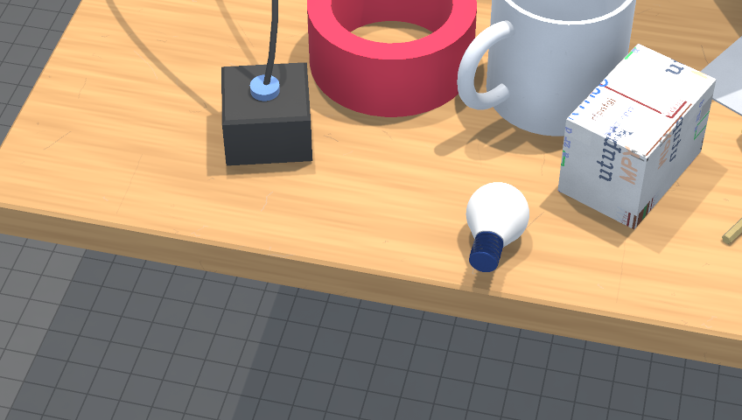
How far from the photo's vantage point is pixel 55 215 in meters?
0.94

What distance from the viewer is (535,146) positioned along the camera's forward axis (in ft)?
3.20

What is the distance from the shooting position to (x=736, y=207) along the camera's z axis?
94.1cm

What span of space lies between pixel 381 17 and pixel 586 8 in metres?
0.14

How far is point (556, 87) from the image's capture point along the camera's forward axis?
0.95 metres

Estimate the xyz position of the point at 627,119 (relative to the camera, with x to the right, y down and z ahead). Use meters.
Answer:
(0.145, -0.051, 0.905)

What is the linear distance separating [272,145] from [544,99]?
0.543 feet

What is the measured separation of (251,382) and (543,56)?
1.02 metres

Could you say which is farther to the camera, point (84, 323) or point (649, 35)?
point (84, 323)

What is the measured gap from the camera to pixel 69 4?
2.34m

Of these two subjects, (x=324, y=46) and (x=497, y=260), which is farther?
(x=324, y=46)

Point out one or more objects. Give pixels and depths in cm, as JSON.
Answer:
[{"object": "mug", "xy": [545, 58], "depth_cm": 93.7}]

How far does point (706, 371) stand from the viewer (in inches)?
74.32

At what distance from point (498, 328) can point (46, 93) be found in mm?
1013

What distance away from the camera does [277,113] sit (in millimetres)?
942

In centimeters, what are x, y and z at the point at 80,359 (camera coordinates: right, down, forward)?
(-34.5, 17.7, 190.4)

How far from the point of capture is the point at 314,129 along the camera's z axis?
987mm

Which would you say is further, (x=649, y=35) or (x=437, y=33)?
(x=649, y=35)
